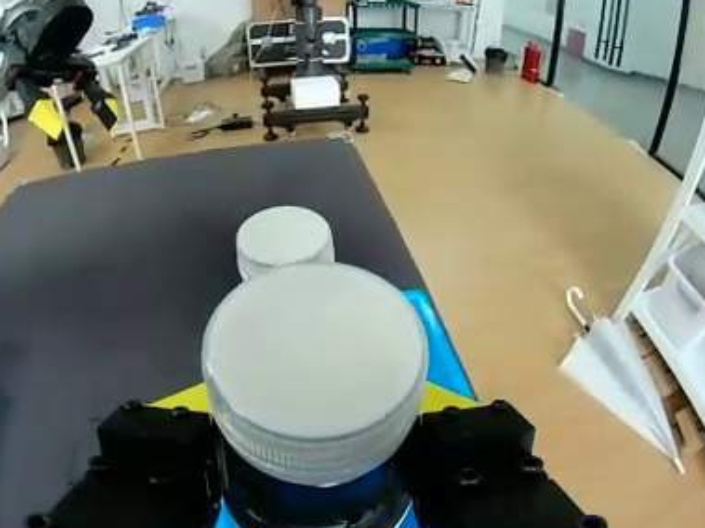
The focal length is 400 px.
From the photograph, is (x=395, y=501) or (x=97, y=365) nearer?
(x=395, y=501)

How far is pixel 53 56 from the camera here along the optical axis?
0.983 ft

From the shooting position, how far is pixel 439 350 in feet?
0.895

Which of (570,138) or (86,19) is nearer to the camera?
(86,19)

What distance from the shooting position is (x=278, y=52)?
3.129 metres

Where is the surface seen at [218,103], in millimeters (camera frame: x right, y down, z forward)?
(-1092, -1310, 2899)

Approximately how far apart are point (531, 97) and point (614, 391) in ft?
9.903

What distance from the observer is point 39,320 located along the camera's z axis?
34.7 cm

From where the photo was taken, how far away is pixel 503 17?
3895 mm

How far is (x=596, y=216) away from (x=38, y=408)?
90.14 inches

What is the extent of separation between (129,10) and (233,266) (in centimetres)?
423.9

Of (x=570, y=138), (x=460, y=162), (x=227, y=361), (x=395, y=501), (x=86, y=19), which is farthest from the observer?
(x=570, y=138)

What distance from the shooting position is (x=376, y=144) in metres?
2.353

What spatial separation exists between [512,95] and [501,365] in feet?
9.433

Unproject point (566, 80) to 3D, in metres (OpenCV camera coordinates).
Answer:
(2.237, -1.834, 3.303)

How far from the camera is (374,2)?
3.197 metres

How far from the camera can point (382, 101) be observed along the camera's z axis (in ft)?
9.594

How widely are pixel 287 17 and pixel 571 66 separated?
2.841 m

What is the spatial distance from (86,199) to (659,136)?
359.8 cm

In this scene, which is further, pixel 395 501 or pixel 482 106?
pixel 482 106

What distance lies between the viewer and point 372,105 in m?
2.852

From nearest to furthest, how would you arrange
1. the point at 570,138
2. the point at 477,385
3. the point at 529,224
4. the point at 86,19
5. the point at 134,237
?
the point at 86,19
the point at 134,237
the point at 477,385
the point at 529,224
the point at 570,138

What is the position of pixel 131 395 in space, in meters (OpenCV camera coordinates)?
(-0.197, 0.123, 0.302)
